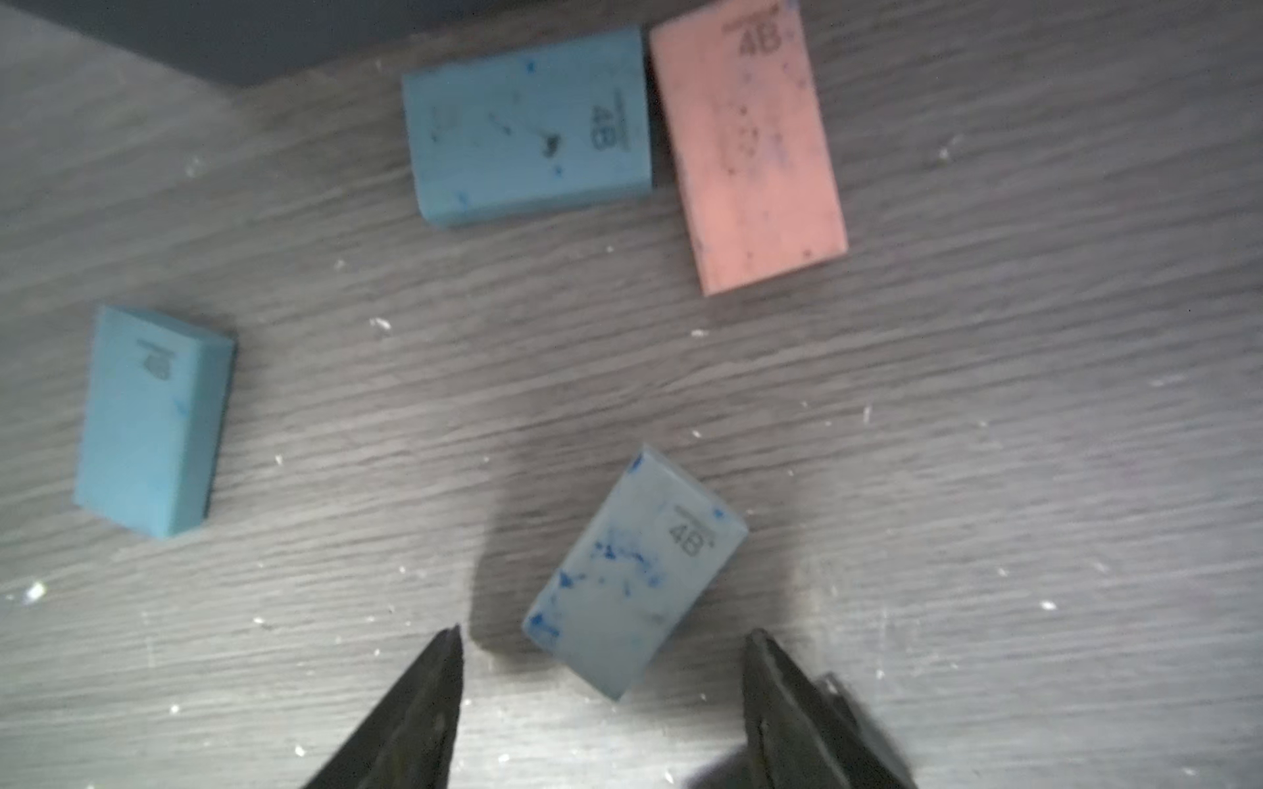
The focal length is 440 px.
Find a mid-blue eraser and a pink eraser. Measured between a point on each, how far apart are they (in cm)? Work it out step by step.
Mid-blue eraser: at (529, 129), depth ≈ 7.8 cm
Pink eraser: at (747, 143), depth ≈ 7.5 cm
Offset in the image plane ≈ 3.8 cm
Depth offset = 7.8 - 7.5 = 0.3 cm
Distance = sqrt(offset in the image plane^2 + depth offset^2) = sqrt(3.8^2 + 0.3^2) = 3.8 cm
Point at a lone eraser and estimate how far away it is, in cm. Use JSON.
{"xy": [153, 424], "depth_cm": 9.3}
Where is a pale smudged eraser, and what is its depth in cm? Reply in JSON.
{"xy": [631, 574], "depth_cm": 8.7}
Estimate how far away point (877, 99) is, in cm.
8.1
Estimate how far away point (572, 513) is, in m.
0.10
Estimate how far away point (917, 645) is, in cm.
9.0
